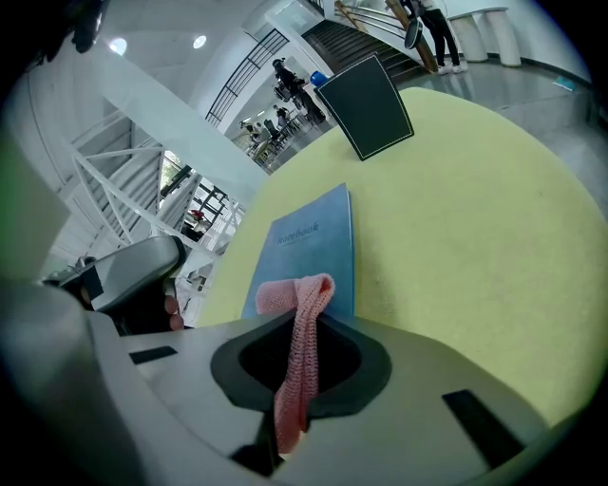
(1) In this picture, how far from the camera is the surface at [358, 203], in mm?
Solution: 157mm
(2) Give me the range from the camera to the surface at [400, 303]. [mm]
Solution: 82mm
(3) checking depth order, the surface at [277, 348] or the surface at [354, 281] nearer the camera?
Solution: The surface at [277, 348]
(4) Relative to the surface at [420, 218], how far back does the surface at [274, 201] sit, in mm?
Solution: 255mm
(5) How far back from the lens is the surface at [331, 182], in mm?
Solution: 221mm
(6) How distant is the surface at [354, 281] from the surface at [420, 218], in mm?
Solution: 76mm
